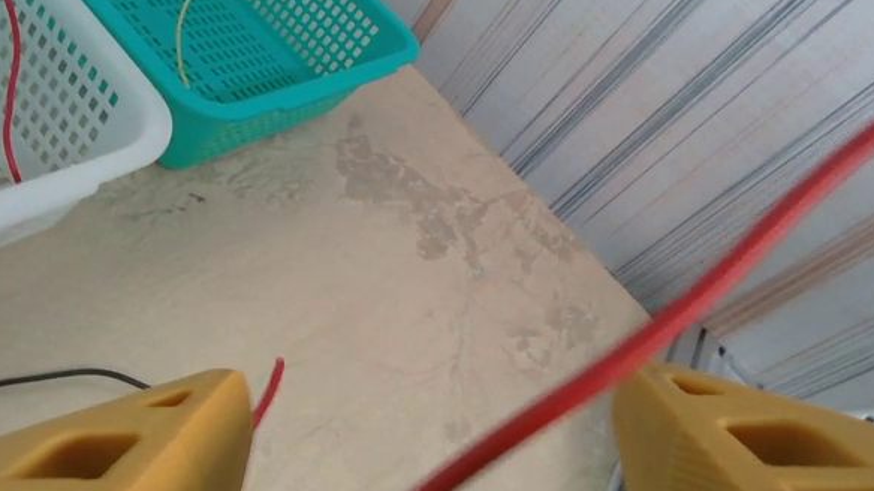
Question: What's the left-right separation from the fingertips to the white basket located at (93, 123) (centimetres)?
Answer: 19 centimetres left

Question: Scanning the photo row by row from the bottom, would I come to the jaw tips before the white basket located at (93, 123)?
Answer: yes

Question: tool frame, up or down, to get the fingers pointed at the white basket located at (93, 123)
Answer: down

